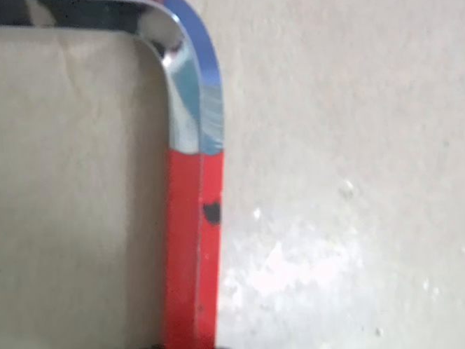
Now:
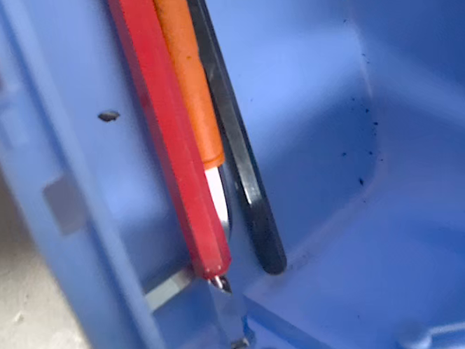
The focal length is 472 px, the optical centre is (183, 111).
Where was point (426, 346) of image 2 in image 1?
out of view
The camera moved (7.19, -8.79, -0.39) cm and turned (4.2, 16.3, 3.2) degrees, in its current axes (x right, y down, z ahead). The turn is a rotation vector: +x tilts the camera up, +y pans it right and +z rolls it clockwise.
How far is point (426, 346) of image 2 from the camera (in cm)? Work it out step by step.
Same point in image 1: out of view, so can't triangulate
Depth ~ 11.4 cm
